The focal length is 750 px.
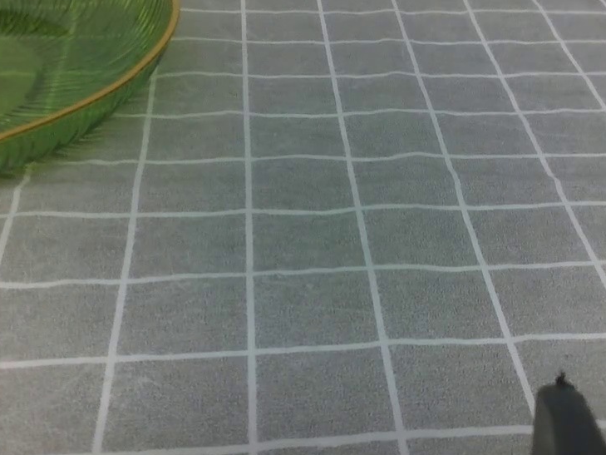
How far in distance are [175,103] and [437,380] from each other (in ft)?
0.690

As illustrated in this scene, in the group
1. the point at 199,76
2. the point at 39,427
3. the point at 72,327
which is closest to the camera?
the point at 39,427

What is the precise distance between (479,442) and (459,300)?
2.53 inches

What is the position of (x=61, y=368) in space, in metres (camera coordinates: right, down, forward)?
(-0.083, 0.049, 0.266)

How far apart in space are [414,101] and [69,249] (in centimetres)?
19.5

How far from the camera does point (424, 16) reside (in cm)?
47.9

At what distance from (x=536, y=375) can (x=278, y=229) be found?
0.402 ft

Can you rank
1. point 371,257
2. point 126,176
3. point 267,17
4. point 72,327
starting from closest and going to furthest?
1. point 72,327
2. point 371,257
3. point 126,176
4. point 267,17

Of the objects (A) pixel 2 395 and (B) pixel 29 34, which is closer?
(A) pixel 2 395

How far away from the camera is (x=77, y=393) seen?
25.8 cm

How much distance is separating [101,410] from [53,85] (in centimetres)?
20.9

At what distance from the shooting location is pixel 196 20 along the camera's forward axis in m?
0.465

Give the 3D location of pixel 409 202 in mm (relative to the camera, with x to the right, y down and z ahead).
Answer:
(48, -11, 338)

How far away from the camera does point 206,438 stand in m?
0.245

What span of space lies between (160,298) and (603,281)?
17.7 cm

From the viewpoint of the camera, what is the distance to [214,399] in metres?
0.256

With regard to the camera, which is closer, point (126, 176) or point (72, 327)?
point (72, 327)

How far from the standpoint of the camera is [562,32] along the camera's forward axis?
1.530 feet

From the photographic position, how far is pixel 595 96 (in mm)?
411

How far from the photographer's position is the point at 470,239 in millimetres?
320

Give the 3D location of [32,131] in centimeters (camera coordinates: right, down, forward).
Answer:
(-11.0, -3.9, 32.0)

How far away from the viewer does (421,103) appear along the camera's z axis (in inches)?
15.77

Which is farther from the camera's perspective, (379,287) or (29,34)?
(29,34)
